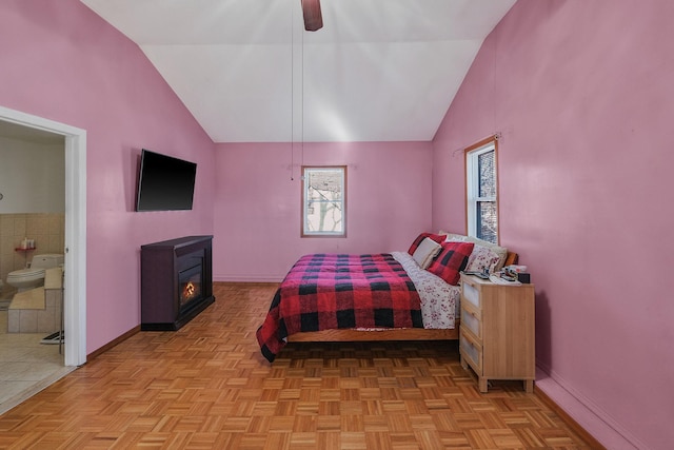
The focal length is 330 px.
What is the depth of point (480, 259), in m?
2.812
